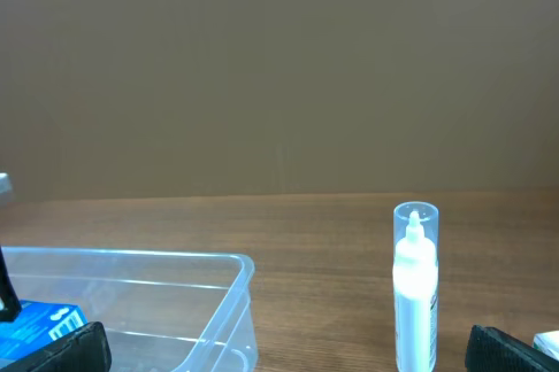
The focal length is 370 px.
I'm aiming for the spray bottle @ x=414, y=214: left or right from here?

right

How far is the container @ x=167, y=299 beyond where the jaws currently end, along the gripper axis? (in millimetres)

204 millimetres

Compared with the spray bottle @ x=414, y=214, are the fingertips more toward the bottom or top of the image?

bottom

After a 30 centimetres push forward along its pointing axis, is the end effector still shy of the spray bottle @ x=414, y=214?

no

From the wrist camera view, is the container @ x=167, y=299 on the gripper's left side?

yes

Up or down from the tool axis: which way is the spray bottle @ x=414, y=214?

down

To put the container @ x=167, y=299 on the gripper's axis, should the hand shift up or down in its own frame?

down

